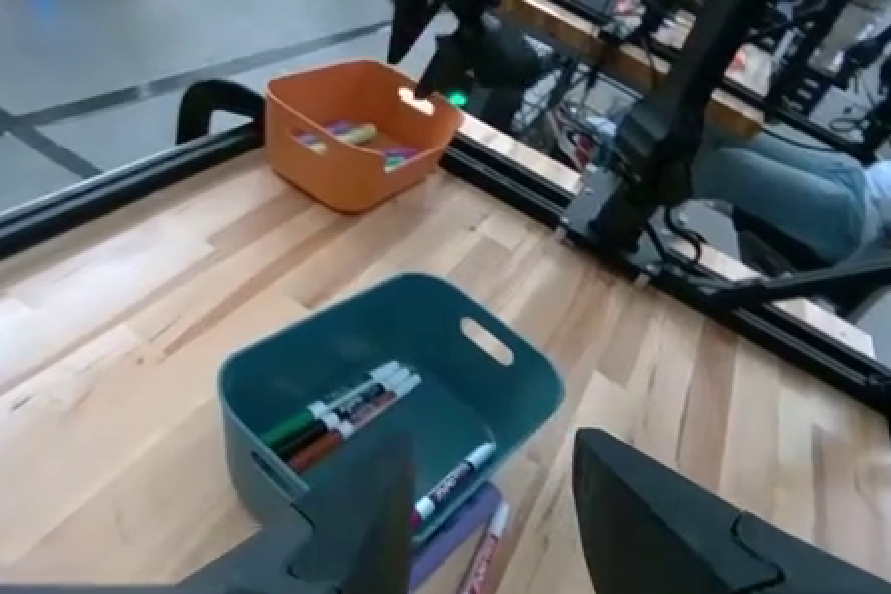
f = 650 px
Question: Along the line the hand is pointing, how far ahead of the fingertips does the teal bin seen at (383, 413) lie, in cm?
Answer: I'd say 31.9 centimeters.

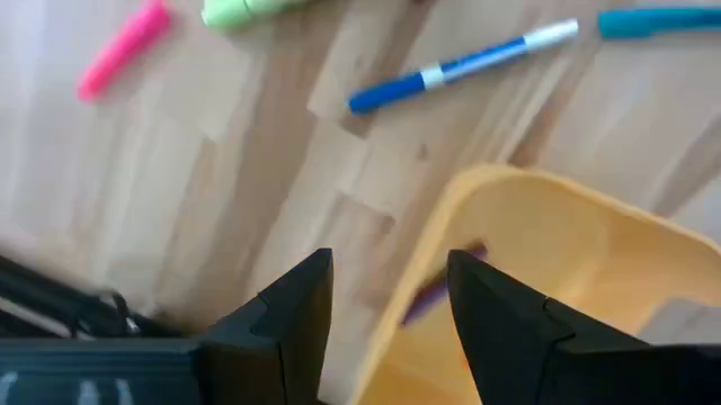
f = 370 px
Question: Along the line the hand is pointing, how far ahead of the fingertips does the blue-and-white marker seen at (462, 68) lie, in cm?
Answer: I'd say 13.3 centimeters.

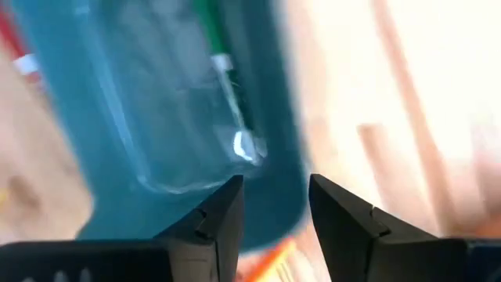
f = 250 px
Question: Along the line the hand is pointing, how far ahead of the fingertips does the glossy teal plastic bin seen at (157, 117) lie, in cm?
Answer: I'd say 10.5 centimeters.

